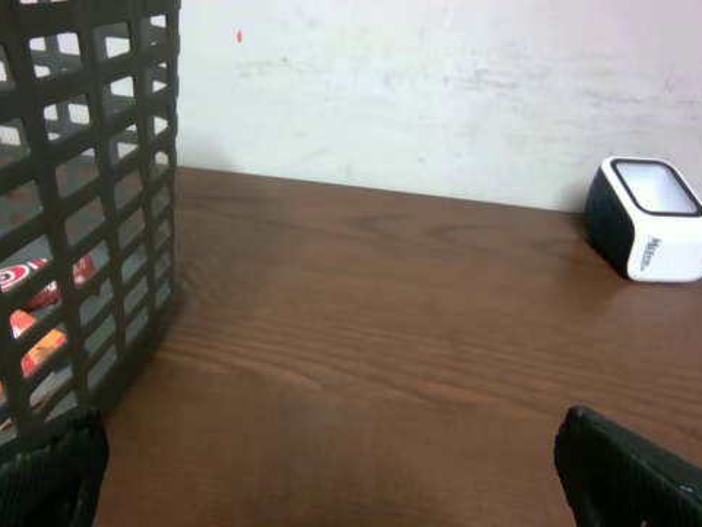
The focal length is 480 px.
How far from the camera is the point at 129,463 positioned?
26.0 cm

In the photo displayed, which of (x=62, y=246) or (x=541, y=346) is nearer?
(x=62, y=246)

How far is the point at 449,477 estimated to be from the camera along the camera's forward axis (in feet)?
0.902

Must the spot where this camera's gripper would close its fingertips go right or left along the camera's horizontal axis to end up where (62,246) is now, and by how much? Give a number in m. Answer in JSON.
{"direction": "left", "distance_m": 0.116}

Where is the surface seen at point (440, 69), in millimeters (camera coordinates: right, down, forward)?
(101, -219, 540)

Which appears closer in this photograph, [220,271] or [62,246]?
[62,246]

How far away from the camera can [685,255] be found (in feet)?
1.515

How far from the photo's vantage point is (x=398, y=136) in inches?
22.98

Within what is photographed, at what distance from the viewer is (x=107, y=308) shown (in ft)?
0.790

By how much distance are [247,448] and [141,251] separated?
0.434 feet

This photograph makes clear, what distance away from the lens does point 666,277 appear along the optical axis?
0.474m

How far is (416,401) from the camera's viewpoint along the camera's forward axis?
32.1 cm

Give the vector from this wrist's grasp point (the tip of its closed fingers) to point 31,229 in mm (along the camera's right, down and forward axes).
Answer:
(-116, -47, 79)

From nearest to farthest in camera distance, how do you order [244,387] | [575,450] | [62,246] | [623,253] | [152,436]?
[575,450] → [62,246] → [152,436] → [244,387] → [623,253]

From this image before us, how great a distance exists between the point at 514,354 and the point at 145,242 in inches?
10.89

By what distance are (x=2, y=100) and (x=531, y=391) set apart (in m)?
0.339

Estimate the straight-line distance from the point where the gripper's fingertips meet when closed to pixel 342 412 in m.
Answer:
0.221

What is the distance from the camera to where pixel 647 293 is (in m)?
0.462

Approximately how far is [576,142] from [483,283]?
0.795 feet

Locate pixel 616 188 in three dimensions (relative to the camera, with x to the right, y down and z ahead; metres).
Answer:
(0.264, -0.075, 0.483)

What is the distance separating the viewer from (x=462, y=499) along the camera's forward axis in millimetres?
264

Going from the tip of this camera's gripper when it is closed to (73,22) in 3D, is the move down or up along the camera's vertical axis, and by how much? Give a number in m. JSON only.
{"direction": "up", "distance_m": 0.123}

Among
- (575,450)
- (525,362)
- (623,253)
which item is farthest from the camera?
(623,253)

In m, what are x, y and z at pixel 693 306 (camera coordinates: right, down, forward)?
(0.316, 0.040, 0.450)

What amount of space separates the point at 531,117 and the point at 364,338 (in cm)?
35.4

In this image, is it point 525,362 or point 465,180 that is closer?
point 525,362

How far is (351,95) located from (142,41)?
1.222 feet
